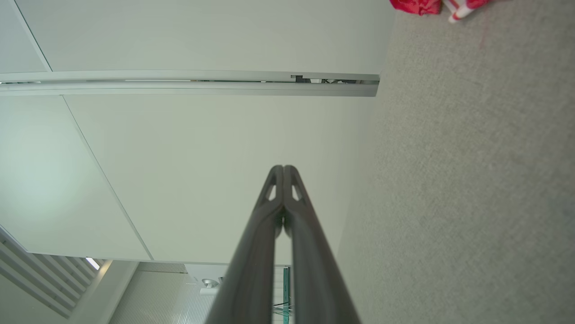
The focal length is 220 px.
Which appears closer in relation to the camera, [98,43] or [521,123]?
[521,123]

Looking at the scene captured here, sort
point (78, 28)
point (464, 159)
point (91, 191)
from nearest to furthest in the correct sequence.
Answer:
point (464, 159)
point (78, 28)
point (91, 191)

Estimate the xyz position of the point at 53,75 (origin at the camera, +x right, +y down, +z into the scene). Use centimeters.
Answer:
(-71.2, -25.2, 64.2)

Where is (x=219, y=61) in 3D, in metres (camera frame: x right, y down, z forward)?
(-0.185, -0.272, 0.620)

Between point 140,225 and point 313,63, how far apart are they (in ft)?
3.443

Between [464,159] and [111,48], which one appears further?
[111,48]

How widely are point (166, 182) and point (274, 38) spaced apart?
0.671m

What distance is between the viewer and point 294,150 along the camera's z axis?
78.0cm

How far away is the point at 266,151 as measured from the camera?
30.85 inches

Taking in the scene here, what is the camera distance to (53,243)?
112.7 cm

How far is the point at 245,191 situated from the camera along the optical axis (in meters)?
0.896

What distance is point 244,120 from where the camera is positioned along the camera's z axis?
715 millimetres

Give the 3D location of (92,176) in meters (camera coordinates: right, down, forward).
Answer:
(-0.772, 0.072, 0.860)

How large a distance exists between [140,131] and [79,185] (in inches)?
17.25

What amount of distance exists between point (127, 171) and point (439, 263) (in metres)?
0.994

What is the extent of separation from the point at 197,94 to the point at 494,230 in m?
0.708

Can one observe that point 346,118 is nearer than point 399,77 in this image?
No

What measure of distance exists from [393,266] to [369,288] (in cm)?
11.2

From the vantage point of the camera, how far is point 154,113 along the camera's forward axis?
2.317 ft

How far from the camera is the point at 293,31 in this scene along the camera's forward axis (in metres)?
0.574

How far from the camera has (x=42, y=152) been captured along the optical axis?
800 millimetres

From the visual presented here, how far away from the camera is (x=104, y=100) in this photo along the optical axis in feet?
2.232

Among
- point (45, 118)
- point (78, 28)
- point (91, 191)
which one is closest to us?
point (78, 28)
